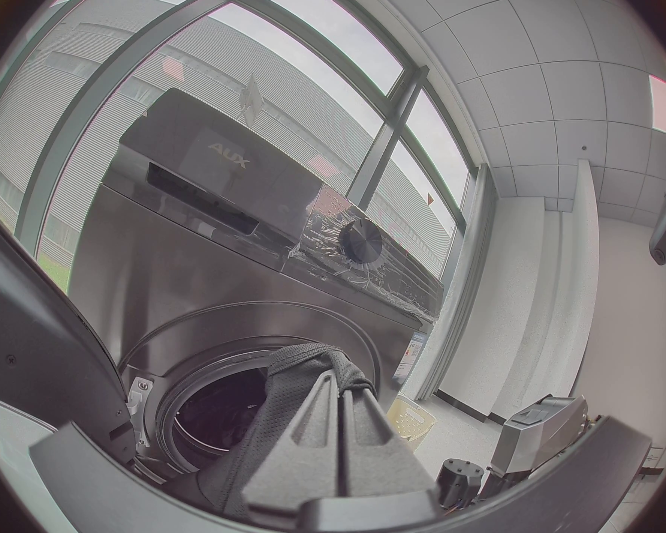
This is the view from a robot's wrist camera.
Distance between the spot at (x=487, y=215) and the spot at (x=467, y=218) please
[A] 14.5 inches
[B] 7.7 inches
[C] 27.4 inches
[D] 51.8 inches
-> A
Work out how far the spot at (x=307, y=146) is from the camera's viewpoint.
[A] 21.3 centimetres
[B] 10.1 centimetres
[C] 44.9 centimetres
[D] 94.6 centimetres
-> D
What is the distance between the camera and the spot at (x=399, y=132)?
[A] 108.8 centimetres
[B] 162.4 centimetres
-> A
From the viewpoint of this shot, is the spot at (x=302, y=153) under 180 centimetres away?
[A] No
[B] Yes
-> B
